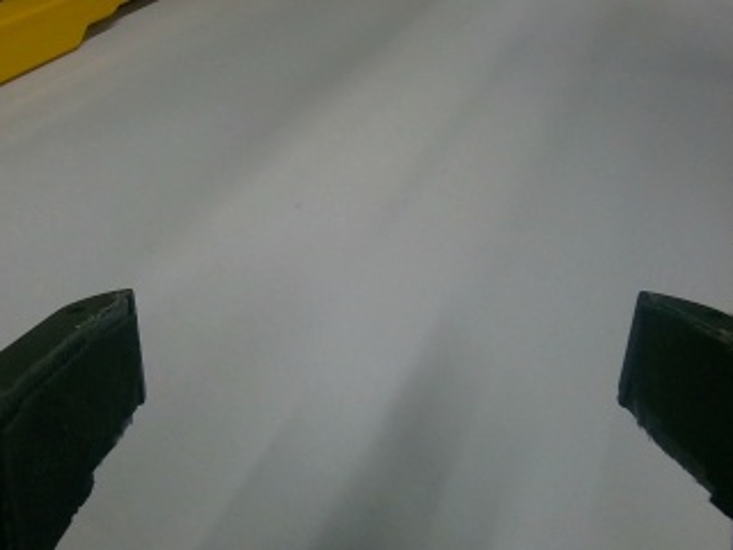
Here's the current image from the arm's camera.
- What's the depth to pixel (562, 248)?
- ~21.5 centimeters
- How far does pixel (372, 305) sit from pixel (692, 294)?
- ~13.7 centimeters
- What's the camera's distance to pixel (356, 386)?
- ~15.8 centimeters
